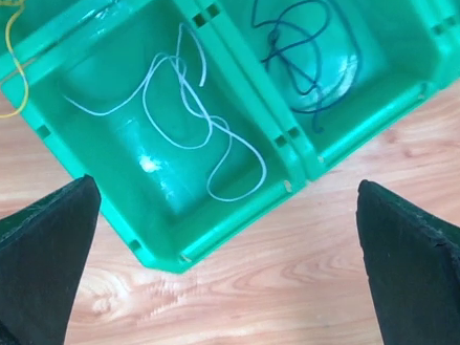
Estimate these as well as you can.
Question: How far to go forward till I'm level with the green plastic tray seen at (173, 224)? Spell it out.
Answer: nine centimetres

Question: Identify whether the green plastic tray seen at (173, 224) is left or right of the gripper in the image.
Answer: left

